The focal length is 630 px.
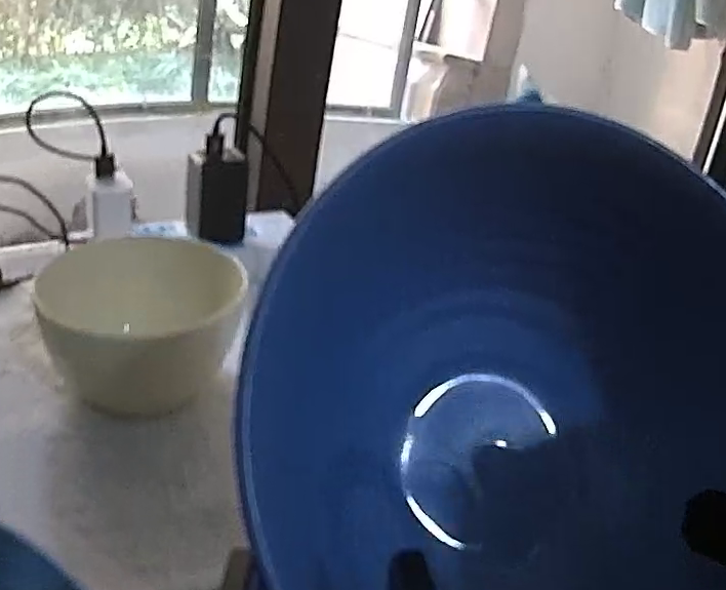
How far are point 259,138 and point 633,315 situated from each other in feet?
1.549

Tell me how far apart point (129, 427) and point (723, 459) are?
0.278 metres

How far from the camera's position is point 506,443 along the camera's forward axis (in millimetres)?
193

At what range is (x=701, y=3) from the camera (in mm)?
1429

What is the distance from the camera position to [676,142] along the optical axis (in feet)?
7.074

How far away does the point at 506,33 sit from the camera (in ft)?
7.226

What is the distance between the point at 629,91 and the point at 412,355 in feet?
8.523

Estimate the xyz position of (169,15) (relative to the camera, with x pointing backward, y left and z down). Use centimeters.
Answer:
(-179.2, 58.3, -90.8)

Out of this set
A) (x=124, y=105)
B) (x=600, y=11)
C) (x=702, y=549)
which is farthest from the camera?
(x=600, y=11)

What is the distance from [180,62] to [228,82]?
0.177 metres

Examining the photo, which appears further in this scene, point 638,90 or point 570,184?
point 638,90

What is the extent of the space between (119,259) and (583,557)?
1.006 ft

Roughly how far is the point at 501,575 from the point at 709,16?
178.7cm

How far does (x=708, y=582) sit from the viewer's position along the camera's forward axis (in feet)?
0.483

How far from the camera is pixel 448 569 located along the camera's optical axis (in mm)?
167

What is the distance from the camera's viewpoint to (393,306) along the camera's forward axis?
0.586 feet

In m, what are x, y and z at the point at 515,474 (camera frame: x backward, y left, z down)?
(-0.190, -0.049, 0.056)

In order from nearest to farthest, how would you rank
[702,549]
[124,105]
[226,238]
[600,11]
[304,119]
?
1. [702,549]
2. [226,238]
3. [304,119]
4. [124,105]
5. [600,11]

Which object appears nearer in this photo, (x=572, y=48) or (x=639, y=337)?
(x=639, y=337)

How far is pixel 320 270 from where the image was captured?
5.75 inches

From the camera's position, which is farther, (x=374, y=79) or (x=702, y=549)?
(x=374, y=79)

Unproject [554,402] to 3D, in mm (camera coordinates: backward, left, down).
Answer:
(-200, -64, 34)

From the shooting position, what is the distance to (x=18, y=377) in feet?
1.079
